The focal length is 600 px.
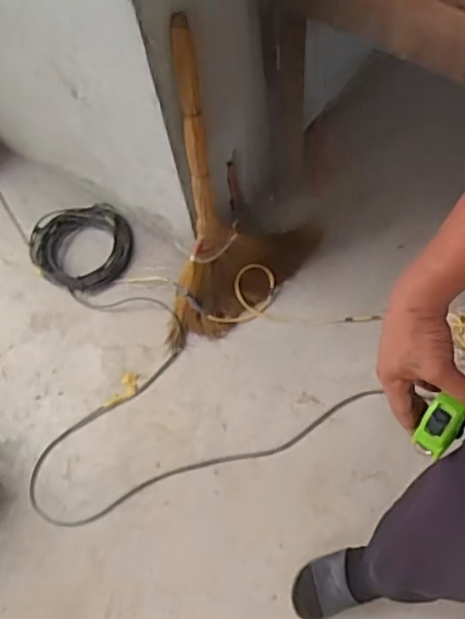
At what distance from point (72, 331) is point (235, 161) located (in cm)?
54.2

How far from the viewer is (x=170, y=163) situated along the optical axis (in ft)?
3.803

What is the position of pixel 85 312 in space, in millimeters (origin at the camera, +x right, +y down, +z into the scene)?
(-342, 7, 1425)

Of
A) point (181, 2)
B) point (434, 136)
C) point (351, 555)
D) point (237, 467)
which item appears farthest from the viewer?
point (434, 136)

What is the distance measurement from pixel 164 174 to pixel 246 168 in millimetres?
238

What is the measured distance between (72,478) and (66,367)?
256mm

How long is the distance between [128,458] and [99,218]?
60.1 cm

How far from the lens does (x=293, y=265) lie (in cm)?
142.5

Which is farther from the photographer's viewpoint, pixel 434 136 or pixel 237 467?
pixel 434 136

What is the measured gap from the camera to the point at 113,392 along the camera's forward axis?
1327 millimetres

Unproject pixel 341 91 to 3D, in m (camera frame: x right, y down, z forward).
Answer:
(0.283, -0.562, 1.558)

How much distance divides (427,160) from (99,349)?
35.78 inches

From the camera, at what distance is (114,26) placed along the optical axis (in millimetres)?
931

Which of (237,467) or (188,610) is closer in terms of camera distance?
(188,610)

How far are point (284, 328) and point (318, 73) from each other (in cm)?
66.1

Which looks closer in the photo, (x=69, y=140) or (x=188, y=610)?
(x=188, y=610)

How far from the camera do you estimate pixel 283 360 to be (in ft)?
4.412

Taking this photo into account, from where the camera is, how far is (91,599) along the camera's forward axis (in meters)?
1.163

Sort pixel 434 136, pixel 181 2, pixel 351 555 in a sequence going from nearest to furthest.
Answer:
1. pixel 181 2
2. pixel 351 555
3. pixel 434 136

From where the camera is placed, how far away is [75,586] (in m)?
1.175

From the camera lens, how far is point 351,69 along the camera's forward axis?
1523 mm

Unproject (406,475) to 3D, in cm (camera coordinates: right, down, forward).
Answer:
(36.0, 34.4, 122.8)

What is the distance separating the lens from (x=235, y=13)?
0.983 metres
